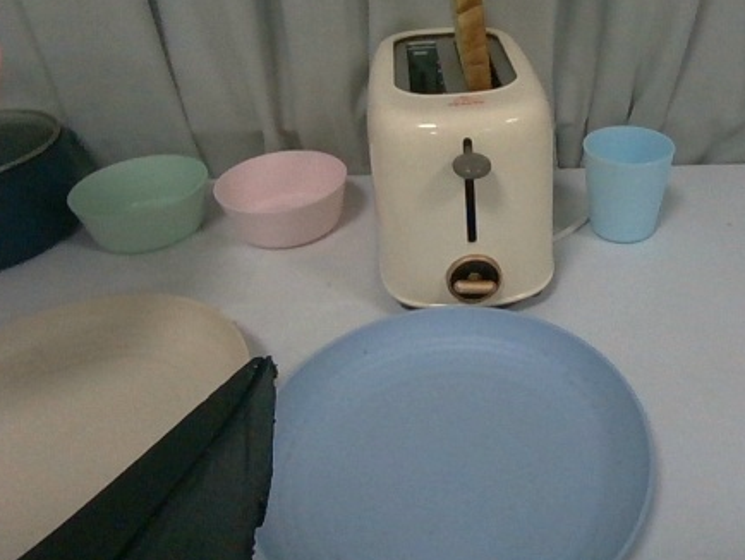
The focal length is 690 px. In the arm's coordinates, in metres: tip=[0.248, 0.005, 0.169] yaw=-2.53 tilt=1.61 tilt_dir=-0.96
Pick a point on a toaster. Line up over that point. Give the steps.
Toaster: at (460, 157)
Where the gripper would land: below the image
Gap right in the image ≈ -0.018 m
Gap up in the image ≈ 0.321 m
Image right, in the arm's axes = (cos(yaw), sin(yaw)) = (cos(-2.53), sin(-2.53)) = (-0.819, -0.574)
Image up, in the arm's axes = (-sin(yaw), cos(yaw)) = (0.574, -0.819)
Move = gap right × image right + gap up × image up = -0.018 × (-0.819, -0.574) + 0.321 × (0.574, -0.819) = (0.199, -0.253) m
Target = tip + move = (0.248, 0.005) + (0.199, -0.253) = (0.447, -0.248) m
Length of the move = √(0.199² + (-0.253)²) = 0.322 m
Lined up before moving (within 0.02 m)? 0.322 ≥ 0.02, so no
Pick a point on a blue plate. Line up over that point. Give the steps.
Blue plate: at (464, 457)
Where the gripper would land: below the image
Gap right in the image ≈ -0.019 m
Gap up in the image ≈ 0.204 m
Image right, in the arm's axes = (cos(yaw), sin(yaw)) = (cos(-2.53), sin(-2.53)) = (-0.819, -0.574)
Image up, in the arm's axes = (-sin(yaw), cos(yaw)) = (0.574, -0.819)
Move = gap right × image right + gap up × image up = -0.019 × (-0.819, -0.574) + 0.204 × (0.574, -0.819) = (0.133, -0.156) m
Target = tip + move = (0.248, 0.005) + (0.133, -0.156) = (0.381, -0.151) m
Length of the move = √(0.133² + (-0.156)²) = 0.205 m
Lined up before moving (within 0.02 m)? 0.205 ≥ 0.02, so no
